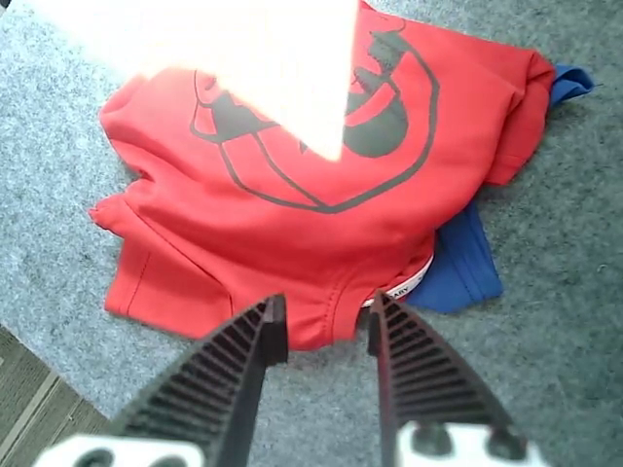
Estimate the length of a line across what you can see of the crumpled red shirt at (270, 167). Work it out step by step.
Actual size: about 20.8 cm
Opposite edges: (113, 148), (474, 193)
Size in pixels = sqrt((474 - 113)^2 + (193 - 148)^2) = 364 px
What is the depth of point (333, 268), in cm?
23.6
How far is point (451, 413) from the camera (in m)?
0.077
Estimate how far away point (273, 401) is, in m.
0.277
